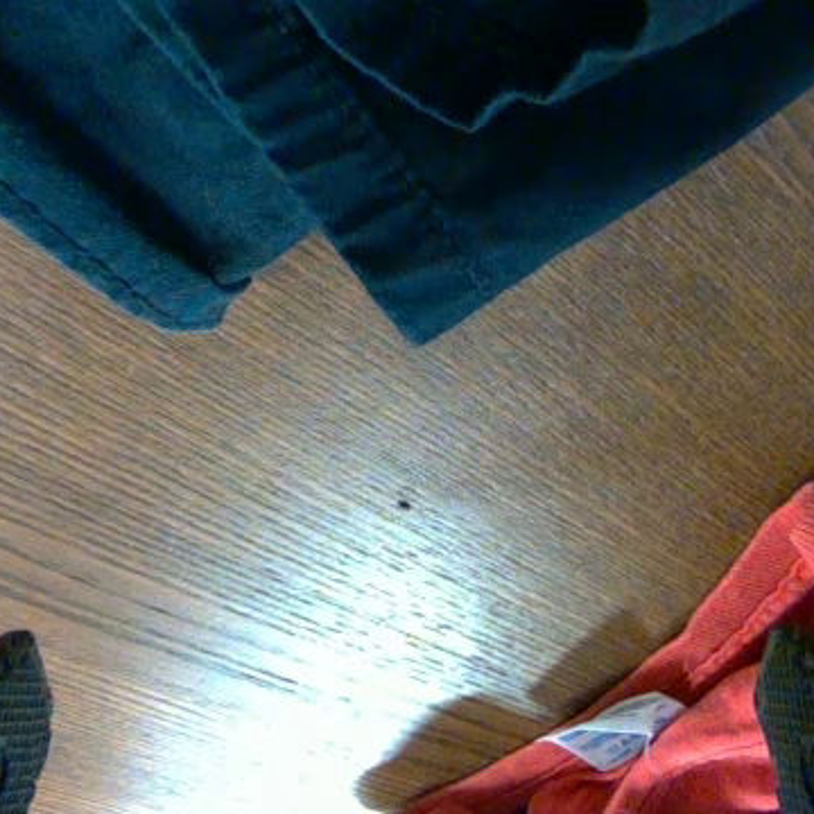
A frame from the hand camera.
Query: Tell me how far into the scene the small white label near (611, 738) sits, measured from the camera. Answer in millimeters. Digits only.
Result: 203
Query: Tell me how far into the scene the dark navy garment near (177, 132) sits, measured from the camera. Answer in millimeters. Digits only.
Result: 90
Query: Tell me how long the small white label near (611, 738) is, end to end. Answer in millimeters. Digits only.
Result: 34
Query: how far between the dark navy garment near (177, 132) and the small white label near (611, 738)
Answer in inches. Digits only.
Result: 7.5
